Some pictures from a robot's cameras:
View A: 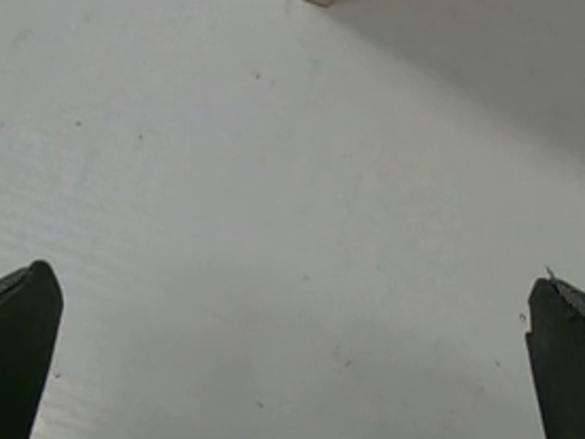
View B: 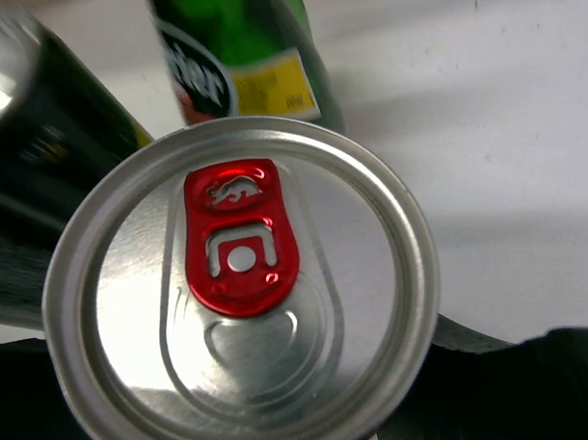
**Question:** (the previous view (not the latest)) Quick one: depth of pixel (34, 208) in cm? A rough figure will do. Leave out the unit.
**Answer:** 28

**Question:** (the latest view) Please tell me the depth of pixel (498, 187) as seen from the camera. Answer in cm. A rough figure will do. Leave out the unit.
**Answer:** 21

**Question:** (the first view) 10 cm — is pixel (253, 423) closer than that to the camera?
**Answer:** No

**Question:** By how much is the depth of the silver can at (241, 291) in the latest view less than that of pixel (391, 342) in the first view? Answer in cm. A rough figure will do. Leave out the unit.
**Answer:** 23

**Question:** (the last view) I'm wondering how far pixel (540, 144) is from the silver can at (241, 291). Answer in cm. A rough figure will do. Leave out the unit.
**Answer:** 21

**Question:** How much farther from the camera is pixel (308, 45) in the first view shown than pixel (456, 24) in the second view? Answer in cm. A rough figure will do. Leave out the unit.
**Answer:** 8

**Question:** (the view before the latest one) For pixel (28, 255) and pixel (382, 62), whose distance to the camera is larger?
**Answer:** pixel (382, 62)

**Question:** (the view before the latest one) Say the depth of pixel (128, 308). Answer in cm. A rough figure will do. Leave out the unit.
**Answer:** 28

